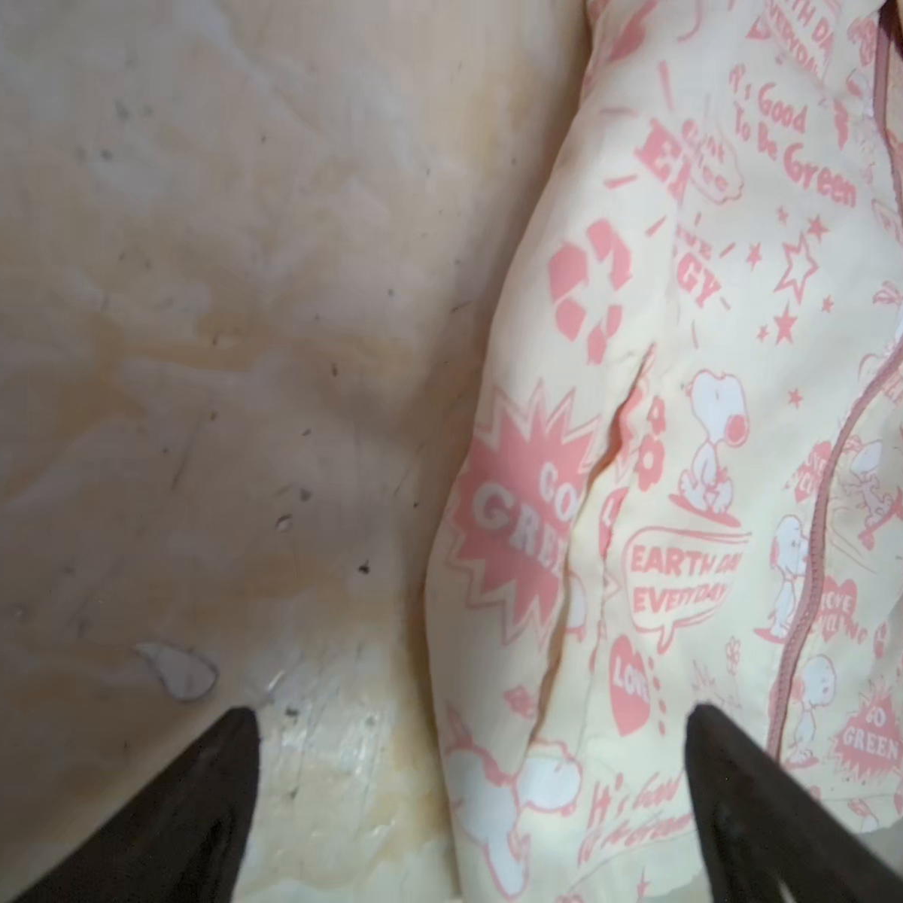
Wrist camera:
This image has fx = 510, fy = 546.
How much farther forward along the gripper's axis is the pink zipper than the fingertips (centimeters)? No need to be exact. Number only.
30
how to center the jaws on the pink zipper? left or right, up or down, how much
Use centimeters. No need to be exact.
24 to the right, 16 up
